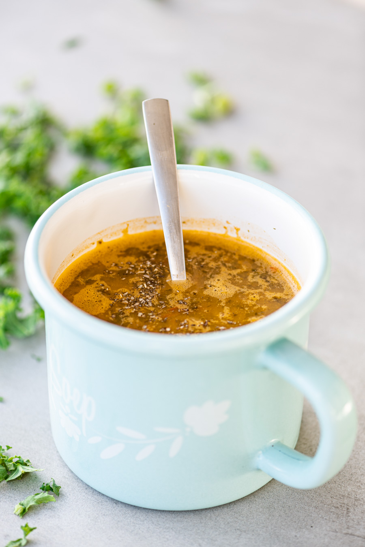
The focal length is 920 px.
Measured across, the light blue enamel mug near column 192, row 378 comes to 10 cm.
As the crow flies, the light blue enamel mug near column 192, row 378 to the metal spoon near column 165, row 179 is 9 cm.
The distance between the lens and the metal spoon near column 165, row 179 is 35 cm.
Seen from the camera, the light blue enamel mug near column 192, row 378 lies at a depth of 29 cm.
